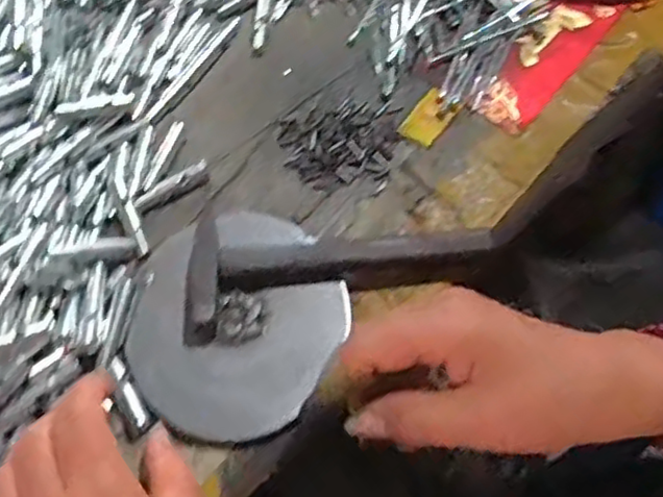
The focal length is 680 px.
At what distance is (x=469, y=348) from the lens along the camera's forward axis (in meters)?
0.33

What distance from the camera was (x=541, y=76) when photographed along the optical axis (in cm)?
47.5

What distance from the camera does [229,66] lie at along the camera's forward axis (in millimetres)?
481

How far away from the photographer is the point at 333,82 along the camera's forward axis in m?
0.47

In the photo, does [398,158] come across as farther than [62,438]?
Yes

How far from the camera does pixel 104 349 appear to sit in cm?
38.6

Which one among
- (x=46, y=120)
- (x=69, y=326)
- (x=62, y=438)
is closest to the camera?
(x=62, y=438)

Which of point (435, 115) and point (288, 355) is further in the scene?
point (435, 115)

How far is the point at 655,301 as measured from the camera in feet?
3.28

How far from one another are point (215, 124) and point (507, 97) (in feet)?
0.66

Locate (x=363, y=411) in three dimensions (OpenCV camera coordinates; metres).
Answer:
(0.014, 0.076, 0.347)

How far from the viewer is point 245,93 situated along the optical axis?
1.553 feet

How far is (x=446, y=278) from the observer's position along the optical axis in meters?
0.41

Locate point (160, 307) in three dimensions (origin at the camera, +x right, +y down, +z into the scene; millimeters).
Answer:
(-100, 33, 398)

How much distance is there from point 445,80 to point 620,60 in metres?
0.13

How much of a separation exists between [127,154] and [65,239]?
0.07 meters

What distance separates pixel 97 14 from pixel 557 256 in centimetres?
78.6

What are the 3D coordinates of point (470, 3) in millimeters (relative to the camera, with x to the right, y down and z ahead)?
(103, -184, 495)

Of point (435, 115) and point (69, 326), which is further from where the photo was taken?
point (435, 115)

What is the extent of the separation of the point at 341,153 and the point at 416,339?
15.8 cm

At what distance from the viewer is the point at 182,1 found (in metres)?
0.49

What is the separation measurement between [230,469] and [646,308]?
0.81m

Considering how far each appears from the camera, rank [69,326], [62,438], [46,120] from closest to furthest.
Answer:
[62,438]
[69,326]
[46,120]
